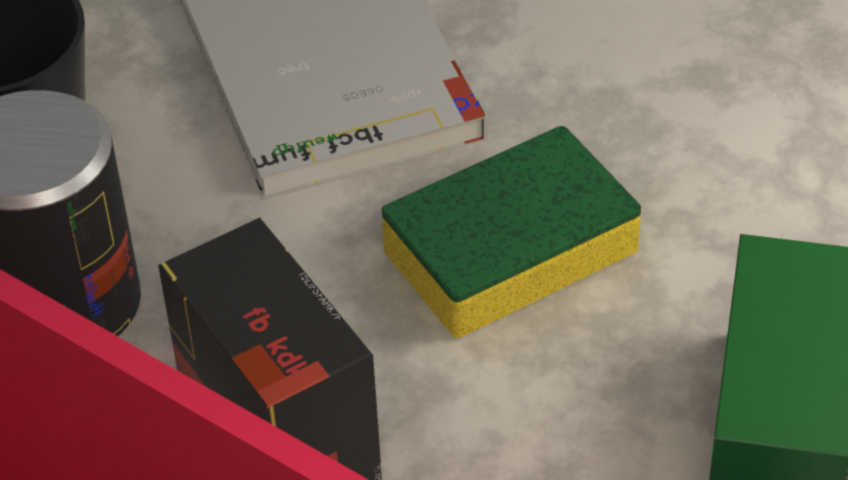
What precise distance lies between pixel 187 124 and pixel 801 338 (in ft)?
1.179

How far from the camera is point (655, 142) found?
3.464ft

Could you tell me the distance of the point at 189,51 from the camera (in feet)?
3.652

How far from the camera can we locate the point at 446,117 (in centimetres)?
104.9

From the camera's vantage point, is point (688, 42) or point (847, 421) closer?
point (847, 421)

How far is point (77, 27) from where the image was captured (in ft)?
3.280

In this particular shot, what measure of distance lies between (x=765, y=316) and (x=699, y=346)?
3.32 inches

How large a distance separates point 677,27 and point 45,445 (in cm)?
48.9

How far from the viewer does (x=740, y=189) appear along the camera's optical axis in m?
1.032

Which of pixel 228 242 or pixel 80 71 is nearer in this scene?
pixel 228 242

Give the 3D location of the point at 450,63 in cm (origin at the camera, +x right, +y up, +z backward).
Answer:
(1.4, 9.1, -107.6)

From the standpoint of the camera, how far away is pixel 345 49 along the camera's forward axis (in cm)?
108.6

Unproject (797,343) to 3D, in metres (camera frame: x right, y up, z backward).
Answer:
(0.157, -0.043, -0.872)

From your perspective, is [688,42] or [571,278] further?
[688,42]

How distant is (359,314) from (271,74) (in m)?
0.159

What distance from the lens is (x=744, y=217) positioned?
3.342 feet

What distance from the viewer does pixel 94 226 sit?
916mm
